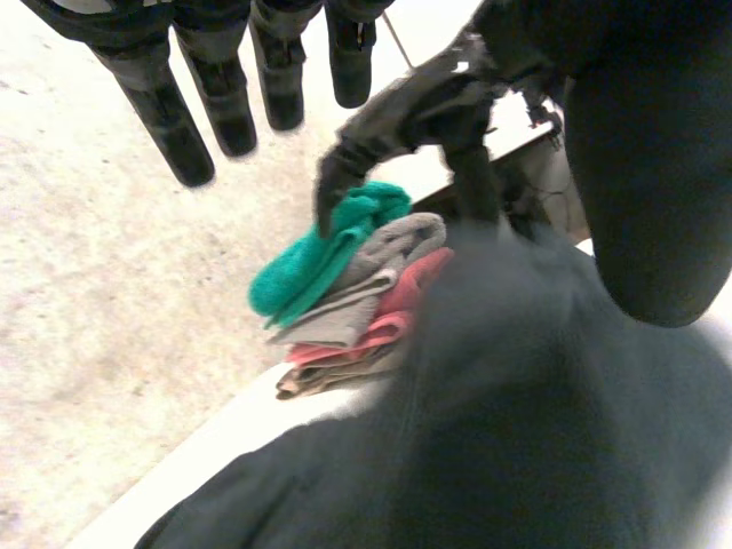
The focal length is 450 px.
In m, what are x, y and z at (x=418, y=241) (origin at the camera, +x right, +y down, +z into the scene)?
(0.061, -0.044, 0.538)

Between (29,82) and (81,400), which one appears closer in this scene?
(81,400)

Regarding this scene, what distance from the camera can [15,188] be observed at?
0.630m

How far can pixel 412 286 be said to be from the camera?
0.476 meters

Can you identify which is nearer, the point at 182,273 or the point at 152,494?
the point at 152,494

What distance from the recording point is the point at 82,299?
2.128ft

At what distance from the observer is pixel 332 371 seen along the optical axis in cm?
53.6

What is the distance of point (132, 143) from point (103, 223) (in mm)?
189

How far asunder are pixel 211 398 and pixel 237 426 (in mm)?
170

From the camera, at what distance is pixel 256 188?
41.83 inches

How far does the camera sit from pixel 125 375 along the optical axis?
65.6cm

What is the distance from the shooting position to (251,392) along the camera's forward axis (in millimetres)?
762

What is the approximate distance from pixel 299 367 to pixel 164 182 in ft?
1.660

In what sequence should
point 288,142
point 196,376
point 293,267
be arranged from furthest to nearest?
point 288,142, point 196,376, point 293,267

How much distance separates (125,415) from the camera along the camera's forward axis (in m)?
0.636

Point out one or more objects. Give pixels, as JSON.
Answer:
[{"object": "cloth", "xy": [515, 459]}]

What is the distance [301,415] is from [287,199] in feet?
2.426

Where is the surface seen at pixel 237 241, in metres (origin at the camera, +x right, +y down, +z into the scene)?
(-0.273, -0.077, 0.944)
